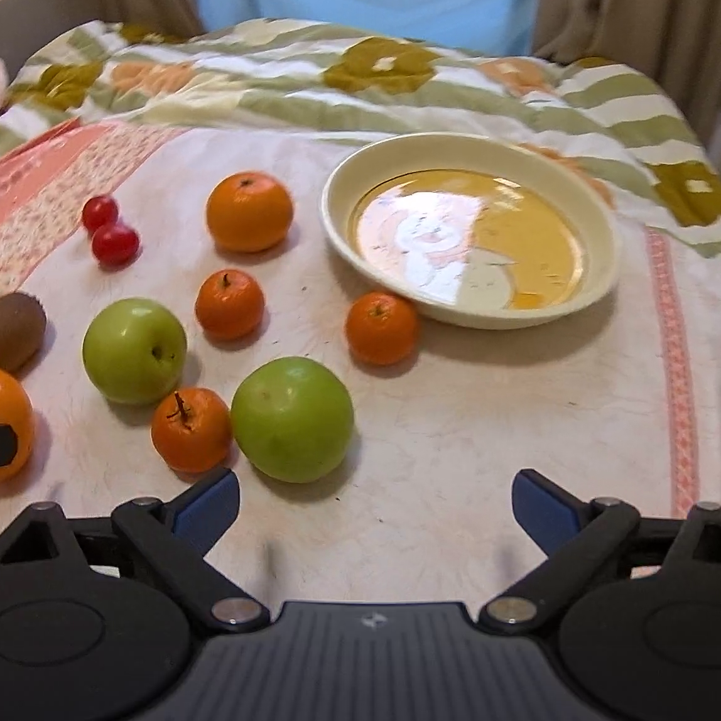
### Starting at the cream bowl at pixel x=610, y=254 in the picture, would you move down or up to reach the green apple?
Down

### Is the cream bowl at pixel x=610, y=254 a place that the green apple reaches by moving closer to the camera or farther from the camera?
Farther

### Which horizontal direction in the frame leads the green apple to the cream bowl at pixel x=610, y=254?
Right

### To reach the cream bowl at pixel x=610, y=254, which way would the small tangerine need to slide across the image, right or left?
Right

